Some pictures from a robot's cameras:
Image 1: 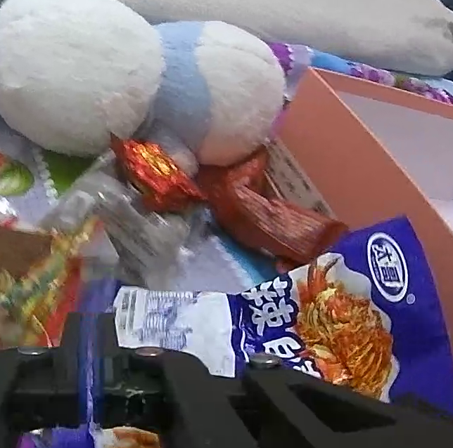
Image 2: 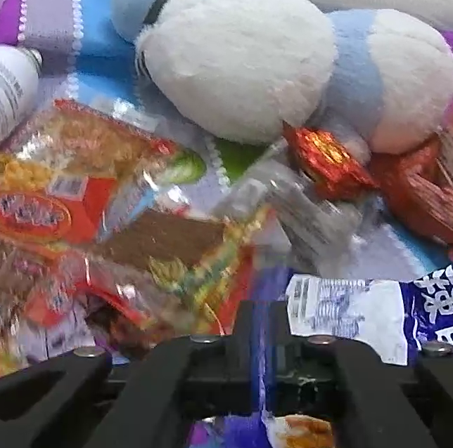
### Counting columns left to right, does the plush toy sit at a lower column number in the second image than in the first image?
No.

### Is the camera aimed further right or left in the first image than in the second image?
Right.

